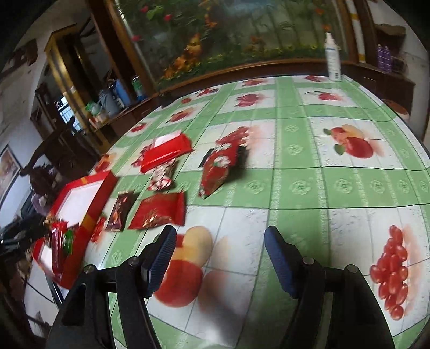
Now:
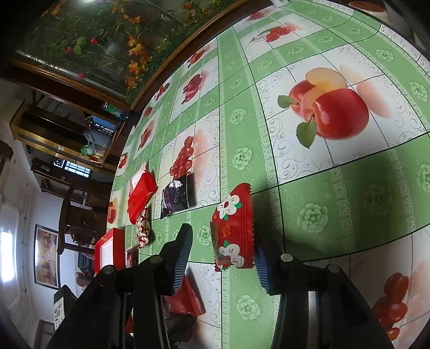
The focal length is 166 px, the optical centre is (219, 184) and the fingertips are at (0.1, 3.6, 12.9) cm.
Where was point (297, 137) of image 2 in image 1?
[334, 149]
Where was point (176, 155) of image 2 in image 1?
[226, 133]
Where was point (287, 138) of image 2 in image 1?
[328, 147]
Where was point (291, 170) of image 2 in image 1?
[330, 161]
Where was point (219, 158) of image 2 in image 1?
[275, 145]
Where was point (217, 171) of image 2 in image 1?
[272, 151]
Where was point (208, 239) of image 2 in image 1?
[257, 189]
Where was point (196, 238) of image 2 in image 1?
[243, 188]
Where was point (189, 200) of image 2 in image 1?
[239, 162]
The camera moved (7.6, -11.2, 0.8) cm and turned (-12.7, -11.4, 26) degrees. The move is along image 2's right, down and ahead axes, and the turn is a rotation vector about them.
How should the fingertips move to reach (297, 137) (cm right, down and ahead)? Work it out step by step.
In image 1: (334, 149)
Lens distortion: too large to triangulate
Estimated depth ≈ 12.0 cm
Right of the camera ≈ 6.3 cm
Down from the camera ≈ -3.9 cm
Offset = (right, down, depth) - fingertips = (6.3, -3.9, 12.0) - (0.1, 3.6, 12.9) = (6.2, -7.5, -0.9) cm
Would closing now pinch that exact spot? no
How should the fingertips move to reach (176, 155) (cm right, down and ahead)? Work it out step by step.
In image 1: (226, 133)
Lens distortion: small
With the camera's turn undone = (226, 133) rotated by (12.7, 11.4, -26) degrees = (226, 84)
Shift in y = 84 - 155 = -71 px
Pixels from centre = 84 - 184 = -100 px
Depth = (focal length · move down - pixels from centre · move ahead) / shift = (166 · (-11.2) - (-100) · 0.8) / (-71) = (-1859.2 - (-80)) / (-71) = -1779.2 / (-71) = 25.1 cm
Right of the camera ≈ -6.8 cm
Down from the camera ≈ -4.6 cm
Offset = (right, down, depth) - fingertips = (-6.8, -4.6, 25.1) - (0.1, 3.6, 12.9) = (-6.9, -8.2, 12.2) cm
Would closing now pinch that exact spot? no
